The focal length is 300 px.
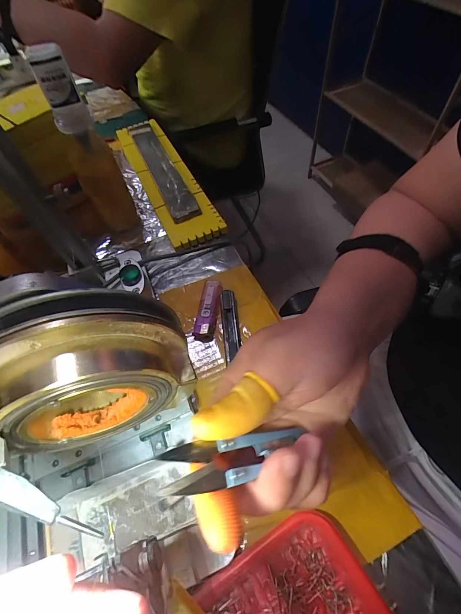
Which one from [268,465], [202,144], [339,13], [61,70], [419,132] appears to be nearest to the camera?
[268,465]

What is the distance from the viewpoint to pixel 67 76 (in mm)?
304

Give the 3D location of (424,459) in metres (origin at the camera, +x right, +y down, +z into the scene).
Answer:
(0.229, 0.180, 0.351)

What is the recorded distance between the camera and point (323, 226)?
62.58 inches

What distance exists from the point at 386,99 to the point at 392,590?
1.645 metres

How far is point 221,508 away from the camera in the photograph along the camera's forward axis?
0.422 ft

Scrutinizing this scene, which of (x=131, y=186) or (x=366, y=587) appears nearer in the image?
(x=366, y=587)

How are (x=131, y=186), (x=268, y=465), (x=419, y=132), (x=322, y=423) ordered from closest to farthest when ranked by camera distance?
(x=268, y=465), (x=322, y=423), (x=131, y=186), (x=419, y=132)

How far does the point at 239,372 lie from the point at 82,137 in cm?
34.4

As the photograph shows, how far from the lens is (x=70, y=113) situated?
323 millimetres

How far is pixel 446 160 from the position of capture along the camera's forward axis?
11.65 inches

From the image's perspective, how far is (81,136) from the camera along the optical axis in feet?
1.138

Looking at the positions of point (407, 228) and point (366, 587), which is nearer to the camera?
point (366, 587)

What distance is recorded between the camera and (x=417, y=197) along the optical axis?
1.038 feet

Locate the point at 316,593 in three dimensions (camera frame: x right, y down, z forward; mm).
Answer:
(64, 214, 222)

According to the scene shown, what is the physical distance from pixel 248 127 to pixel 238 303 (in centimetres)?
67.6

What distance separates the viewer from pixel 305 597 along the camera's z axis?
0.222 m

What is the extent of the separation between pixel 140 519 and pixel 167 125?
0.966m

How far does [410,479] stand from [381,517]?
0.165 metres

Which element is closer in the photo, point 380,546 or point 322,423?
point 322,423

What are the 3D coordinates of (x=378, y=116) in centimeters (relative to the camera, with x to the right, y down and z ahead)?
(65.9, -84.7, 132.4)

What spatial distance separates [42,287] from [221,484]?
4.83 inches

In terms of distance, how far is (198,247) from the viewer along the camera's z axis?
1.388ft
